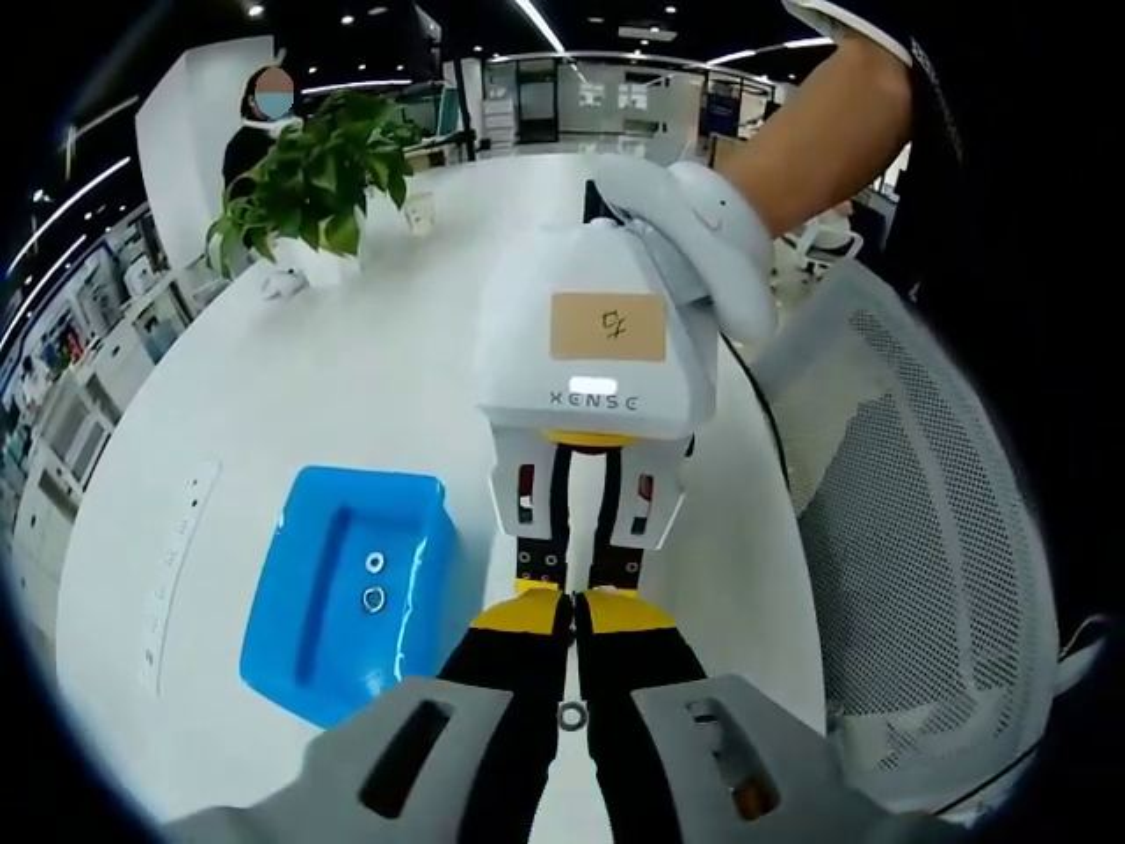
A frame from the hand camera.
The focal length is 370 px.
**What translation vector, in centimetres, points from the camera to the tan sticker? Axes: x forward, y right, z up.**
8.2, 0.5, 2.2

